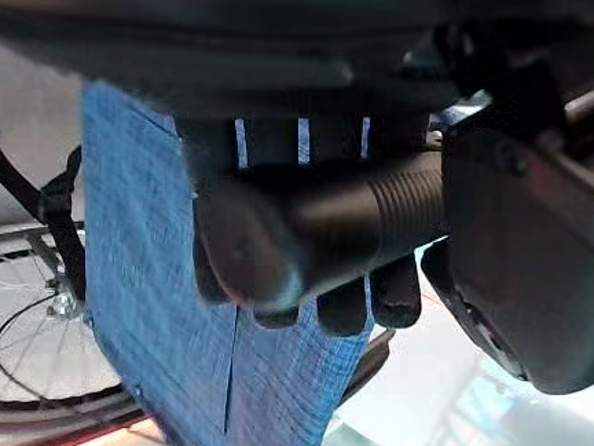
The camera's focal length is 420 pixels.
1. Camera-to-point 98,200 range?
About 428 millimeters.
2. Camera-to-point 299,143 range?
About 114 millimeters.
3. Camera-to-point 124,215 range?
About 396 millimeters.
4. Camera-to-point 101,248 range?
About 464 millimeters.
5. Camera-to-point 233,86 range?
About 71 millimeters.
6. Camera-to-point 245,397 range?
About 302 millimeters.
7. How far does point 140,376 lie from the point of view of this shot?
About 471 millimeters.
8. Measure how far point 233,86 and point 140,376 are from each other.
About 475 millimeters.
